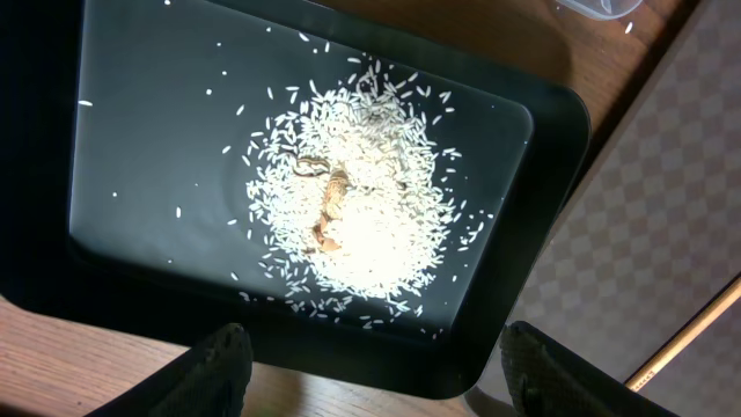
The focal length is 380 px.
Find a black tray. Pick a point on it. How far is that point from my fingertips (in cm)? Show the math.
Where the fingertips would meet: pixel (369, 342), depth ≈ 9.5 cm
Black tray: pixel (155, 59), depth ≈ 19.7 cm
Ahead = object depth - fingertip depth = 19.7 - 9.5 = 10.2 cm
Right of the fingertips ≈ -11.4 cm
Down from the fingertips ≈ -11.3 cm
Distance = √(ahead² + right² + down²) = √(10.2² + (-11.4)² + (-11.3)²) = 19.0 cm
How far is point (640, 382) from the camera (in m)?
0.27
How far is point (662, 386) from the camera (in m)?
0.28
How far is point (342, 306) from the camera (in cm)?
24.6
